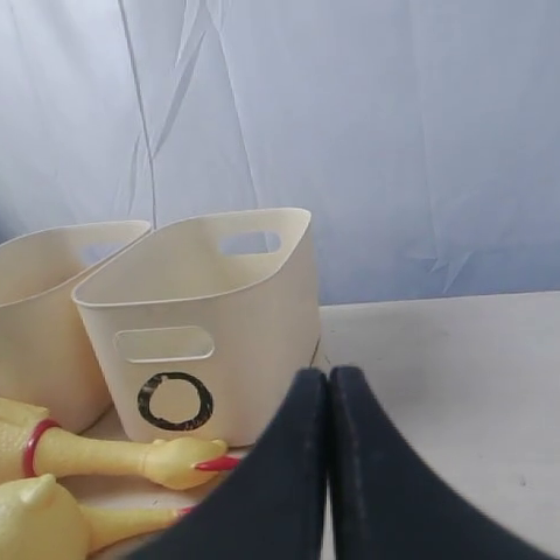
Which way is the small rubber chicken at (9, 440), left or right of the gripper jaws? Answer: From what I can see, left.
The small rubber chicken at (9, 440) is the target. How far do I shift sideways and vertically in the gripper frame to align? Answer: The gripper should go 23.8 cm to the left and 21.4 cm down.
